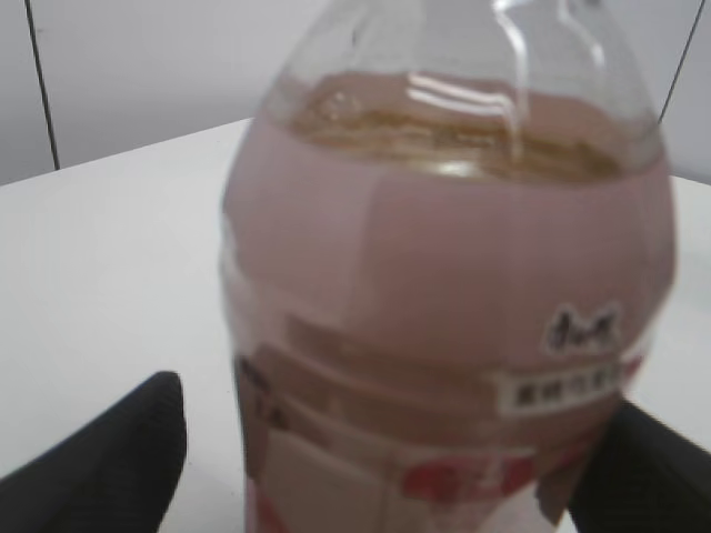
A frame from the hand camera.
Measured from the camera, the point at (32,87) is 19.0 in away.
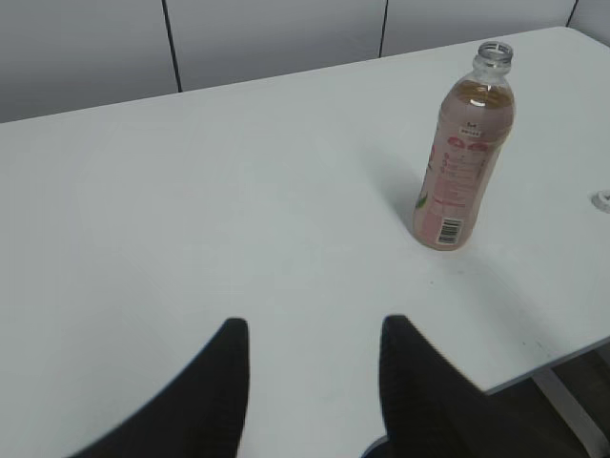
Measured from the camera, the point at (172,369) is 14.9 in away.
